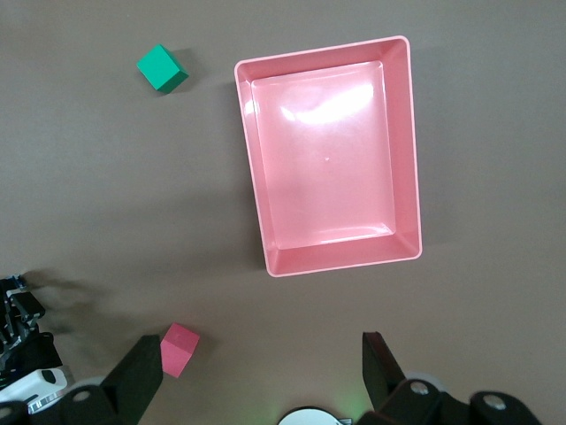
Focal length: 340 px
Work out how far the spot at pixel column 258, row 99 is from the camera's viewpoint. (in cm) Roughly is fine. Depth: 57 cm.
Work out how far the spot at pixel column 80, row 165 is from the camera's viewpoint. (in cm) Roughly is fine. I'd estimate 60 cm.
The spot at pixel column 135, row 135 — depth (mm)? About 587 mm from the camera.
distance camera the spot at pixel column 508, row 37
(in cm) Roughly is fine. About 54 cm from the camera.
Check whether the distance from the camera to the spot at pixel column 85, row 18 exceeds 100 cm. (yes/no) No.
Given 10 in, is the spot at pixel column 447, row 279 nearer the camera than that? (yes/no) No.
